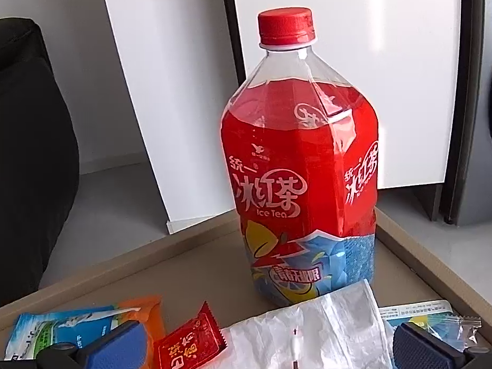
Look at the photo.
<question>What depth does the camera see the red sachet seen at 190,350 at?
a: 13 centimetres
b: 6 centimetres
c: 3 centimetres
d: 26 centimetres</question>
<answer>d</answer>
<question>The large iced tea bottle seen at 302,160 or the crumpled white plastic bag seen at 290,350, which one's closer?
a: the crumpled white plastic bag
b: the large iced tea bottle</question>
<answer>b</answer>
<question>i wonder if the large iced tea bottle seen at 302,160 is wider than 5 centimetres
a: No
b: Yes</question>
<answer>b</answer>
